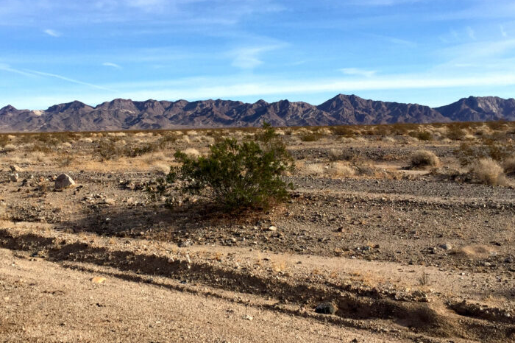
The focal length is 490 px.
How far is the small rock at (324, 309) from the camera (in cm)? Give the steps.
Endpoints: (314, 307), (337, 309)
Physical size ≈ 30.2 cm
Apparent size = √((337 - 314)² + (309 - 307)²) = 23 px
Depth = focal length × physical size / apparent size = 490 × 30.2 / 23 = 643.4 cm
